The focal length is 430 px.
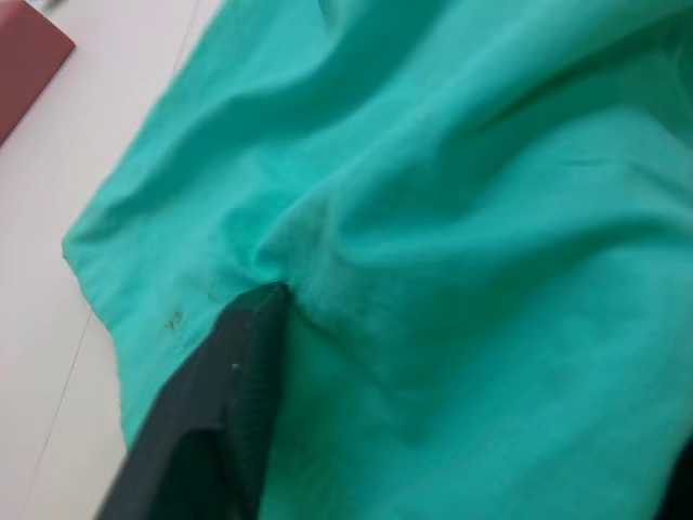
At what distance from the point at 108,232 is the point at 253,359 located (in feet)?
0.386

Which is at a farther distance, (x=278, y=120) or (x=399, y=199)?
(x=278, y=120)

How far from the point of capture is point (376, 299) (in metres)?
0.072

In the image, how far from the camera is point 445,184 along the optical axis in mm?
71

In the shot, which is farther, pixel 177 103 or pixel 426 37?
pixel 177 103

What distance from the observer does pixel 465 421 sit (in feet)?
0.227

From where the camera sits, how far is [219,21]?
0.155m

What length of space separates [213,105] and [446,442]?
0.374 feet

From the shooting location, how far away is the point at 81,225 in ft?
0.539

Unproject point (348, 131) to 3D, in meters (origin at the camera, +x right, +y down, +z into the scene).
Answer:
(0.001, -0.031, 0.105)

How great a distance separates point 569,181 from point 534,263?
0.014 metres

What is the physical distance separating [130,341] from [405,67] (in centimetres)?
10.9

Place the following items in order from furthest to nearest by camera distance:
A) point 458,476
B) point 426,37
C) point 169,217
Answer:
point 169,217 → point 426,37 → point 458,476

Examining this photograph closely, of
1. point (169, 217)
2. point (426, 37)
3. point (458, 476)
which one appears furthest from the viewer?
point (169, 217)

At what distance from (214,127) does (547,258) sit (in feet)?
0.346

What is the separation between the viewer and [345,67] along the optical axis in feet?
0.352

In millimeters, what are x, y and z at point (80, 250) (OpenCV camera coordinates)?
(-102, -3, 162)

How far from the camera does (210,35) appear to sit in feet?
0.516

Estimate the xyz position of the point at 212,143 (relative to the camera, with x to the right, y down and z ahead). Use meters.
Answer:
(-0.041, -0.036, 0.133)

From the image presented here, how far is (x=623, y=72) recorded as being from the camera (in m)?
0.067

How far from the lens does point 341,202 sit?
0.076 metres

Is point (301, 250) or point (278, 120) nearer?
point (301, 250)
